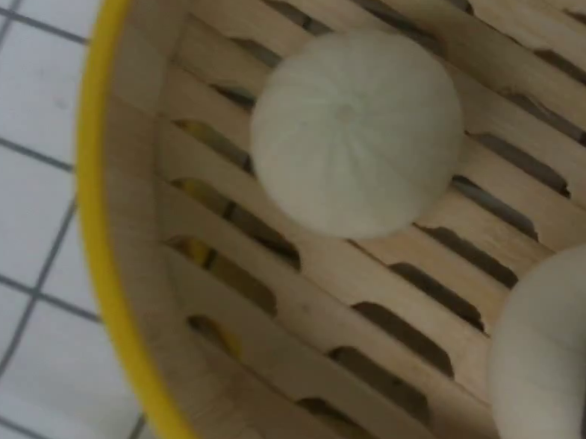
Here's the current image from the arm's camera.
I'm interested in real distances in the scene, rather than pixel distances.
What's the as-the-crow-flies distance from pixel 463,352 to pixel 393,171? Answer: About 5.2 cm.
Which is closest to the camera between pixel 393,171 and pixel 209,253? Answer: Pixel 393,171.
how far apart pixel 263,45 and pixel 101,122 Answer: About 5.0 cm.
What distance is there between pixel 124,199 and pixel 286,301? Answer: About 4.9 cm.
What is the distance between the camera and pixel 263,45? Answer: About 19.3 cm.
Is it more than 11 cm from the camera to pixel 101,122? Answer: Yes.
